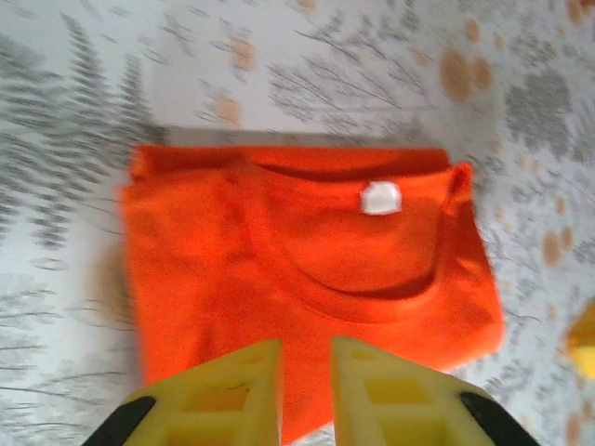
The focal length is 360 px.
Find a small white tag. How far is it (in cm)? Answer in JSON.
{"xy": [381, 197], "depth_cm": 20.7}
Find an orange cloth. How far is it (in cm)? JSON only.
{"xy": [253, 245], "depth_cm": 16.6}
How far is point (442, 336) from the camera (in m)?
0.225
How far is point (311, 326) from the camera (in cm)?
17.7
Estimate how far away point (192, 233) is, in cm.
15.0
